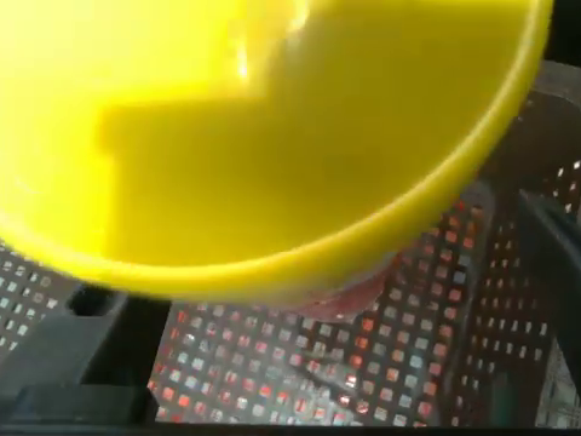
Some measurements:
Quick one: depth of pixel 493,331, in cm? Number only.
19.6

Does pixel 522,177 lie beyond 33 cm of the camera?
no

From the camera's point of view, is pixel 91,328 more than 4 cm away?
yes

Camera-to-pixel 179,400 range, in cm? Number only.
24.4

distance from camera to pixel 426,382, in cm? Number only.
22.2

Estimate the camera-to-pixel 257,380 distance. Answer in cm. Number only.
23.9

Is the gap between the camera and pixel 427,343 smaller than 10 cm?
no

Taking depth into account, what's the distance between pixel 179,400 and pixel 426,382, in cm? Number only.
14.9

